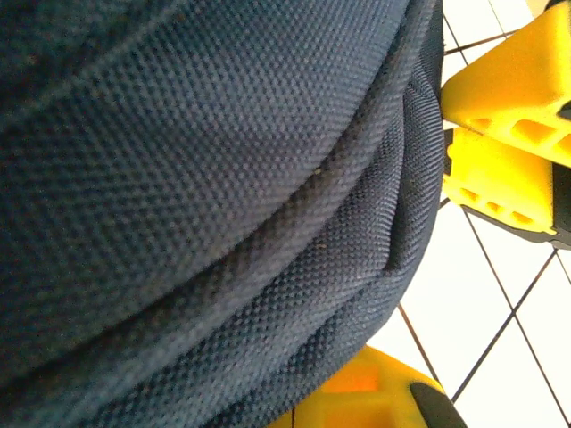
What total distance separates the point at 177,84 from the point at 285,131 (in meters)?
0.019

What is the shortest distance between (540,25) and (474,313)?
0.192 m

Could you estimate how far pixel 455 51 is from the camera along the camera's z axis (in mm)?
303

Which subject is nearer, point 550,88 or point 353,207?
point 353,207

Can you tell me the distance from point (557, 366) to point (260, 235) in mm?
330

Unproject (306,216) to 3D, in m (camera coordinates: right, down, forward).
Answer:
(0.004, 0.000, 0.064)

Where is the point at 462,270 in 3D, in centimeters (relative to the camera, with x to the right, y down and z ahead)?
(12.3, 3.8, 24.1)

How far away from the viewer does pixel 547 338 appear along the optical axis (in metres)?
0.278

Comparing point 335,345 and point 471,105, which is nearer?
point 335,345

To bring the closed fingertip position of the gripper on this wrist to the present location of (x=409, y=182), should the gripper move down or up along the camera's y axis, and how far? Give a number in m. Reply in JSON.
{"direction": "up", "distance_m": 0.042}

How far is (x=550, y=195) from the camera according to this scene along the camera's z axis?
146mm

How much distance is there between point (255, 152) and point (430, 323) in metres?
0.197

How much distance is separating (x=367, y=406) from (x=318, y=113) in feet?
0.169

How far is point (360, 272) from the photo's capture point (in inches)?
2.74

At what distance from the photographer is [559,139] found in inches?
4.08

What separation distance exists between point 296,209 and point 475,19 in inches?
14.88

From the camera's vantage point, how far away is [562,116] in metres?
0.094

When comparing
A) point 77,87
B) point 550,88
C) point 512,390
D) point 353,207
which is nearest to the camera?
point 77,87

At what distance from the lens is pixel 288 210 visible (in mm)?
63

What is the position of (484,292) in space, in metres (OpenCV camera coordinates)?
(0.142, 0.055, 0.249)

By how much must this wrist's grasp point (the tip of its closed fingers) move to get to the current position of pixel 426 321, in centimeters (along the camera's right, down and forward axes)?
(8.5, 3.0, 12.0)

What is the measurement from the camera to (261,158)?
6.1 cm

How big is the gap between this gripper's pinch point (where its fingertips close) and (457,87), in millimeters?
102

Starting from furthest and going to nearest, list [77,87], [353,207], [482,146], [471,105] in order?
[482,146] → [471,105] → [353,207] → [77,87]

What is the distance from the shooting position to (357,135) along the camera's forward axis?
0.068 m

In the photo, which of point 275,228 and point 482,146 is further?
point 482,146

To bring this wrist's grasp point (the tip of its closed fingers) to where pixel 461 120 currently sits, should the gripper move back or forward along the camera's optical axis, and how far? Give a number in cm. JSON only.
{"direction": "forward", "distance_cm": 2.6}
